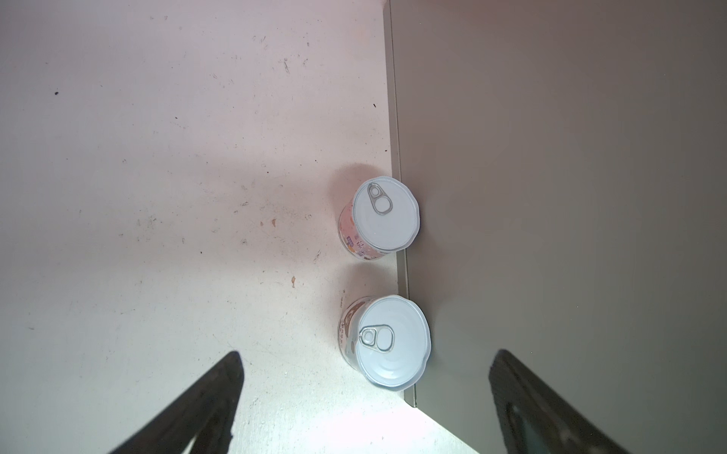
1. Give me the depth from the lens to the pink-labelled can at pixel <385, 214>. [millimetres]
257 mm
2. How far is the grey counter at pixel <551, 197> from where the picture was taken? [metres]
0.16 m
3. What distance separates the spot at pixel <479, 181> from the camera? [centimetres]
21 cm
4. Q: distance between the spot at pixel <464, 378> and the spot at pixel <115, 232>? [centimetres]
33 cm
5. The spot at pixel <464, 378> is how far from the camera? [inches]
8 in
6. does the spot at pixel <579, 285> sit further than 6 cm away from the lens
Yes
